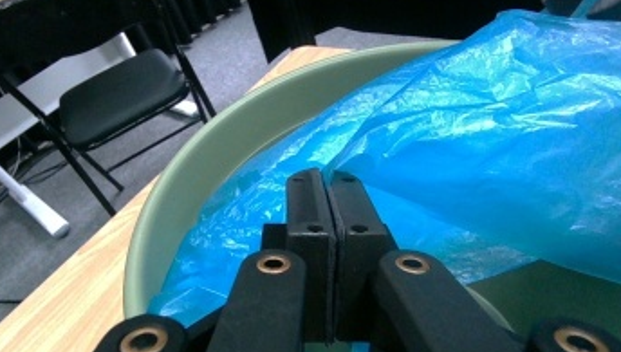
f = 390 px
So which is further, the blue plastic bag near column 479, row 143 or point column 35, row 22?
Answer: Point column 35, row 22
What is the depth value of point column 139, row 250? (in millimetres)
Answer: About 156mm
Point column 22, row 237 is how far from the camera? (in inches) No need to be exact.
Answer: About 57in
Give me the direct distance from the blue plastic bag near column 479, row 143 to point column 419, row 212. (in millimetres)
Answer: About 25mm
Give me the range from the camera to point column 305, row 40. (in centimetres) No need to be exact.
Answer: About 156cm
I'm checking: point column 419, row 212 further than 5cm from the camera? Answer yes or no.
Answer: Yes
